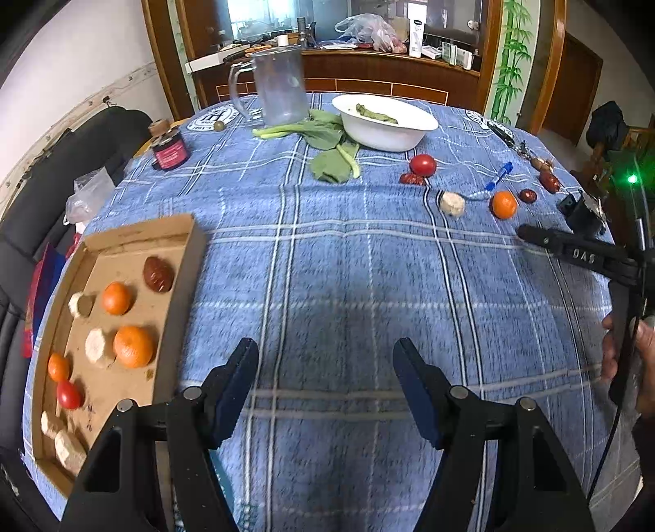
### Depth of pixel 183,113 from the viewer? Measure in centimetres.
104.2 centimetres

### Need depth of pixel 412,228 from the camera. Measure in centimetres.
23.2 centimetres

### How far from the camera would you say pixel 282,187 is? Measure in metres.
0.265 metres

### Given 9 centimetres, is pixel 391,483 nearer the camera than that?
Nope

